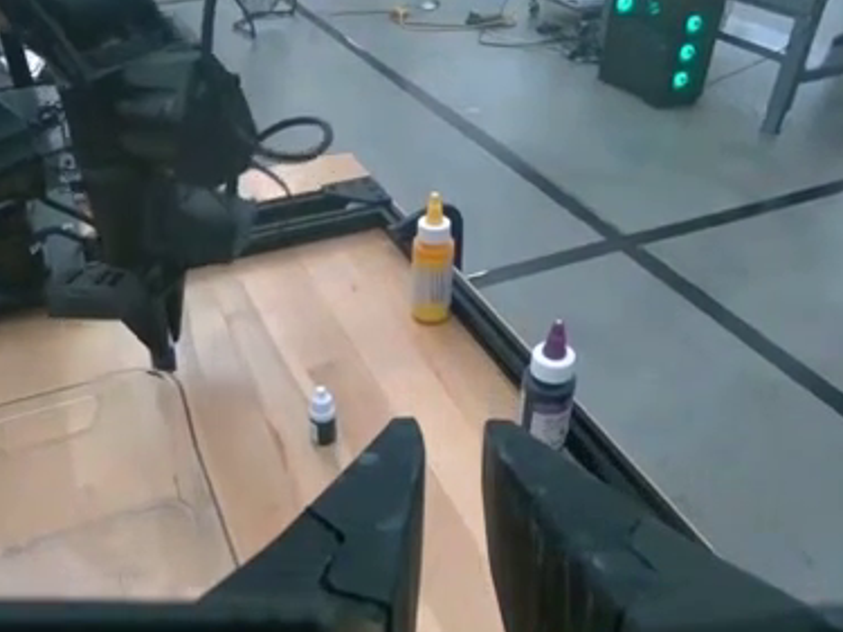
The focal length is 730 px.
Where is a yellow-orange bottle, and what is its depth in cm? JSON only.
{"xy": [430, 262], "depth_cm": 61.3}
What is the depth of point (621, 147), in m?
2.958
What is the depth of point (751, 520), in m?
1.499
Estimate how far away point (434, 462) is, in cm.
52.4
